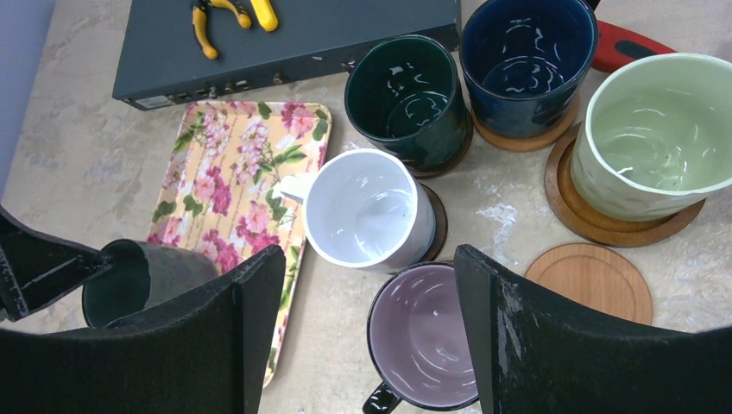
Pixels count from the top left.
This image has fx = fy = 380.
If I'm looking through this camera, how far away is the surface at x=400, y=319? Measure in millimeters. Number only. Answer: 290
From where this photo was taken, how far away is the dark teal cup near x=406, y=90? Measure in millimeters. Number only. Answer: 336
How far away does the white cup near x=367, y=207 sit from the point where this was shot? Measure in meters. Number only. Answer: 0.353
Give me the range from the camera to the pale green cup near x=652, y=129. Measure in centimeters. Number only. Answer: 27.4
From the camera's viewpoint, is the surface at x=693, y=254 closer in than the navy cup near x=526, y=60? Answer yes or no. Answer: yes
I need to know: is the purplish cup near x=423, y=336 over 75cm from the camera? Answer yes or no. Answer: no
